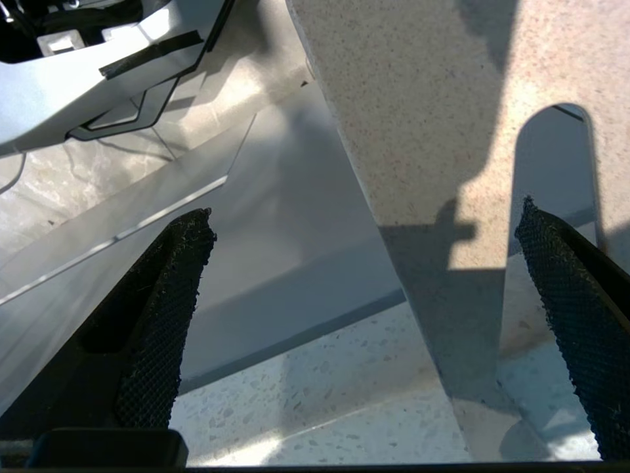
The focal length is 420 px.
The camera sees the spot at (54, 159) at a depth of 0.961 meters.
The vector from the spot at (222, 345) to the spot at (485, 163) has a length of 0.191 meters.
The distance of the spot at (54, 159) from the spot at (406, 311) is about 1.037 meters.
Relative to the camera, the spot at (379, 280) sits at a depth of 0.211 meters.
